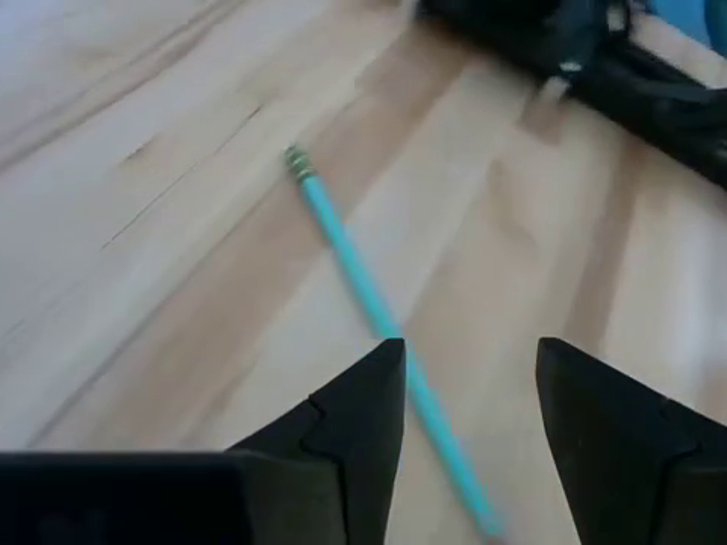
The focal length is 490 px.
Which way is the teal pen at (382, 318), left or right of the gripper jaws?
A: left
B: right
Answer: A
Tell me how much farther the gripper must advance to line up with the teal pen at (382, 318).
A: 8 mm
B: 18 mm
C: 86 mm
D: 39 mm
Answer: C
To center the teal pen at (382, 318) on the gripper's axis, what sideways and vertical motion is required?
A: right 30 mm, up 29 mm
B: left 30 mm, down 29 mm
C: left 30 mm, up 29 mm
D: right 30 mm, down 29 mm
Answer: B
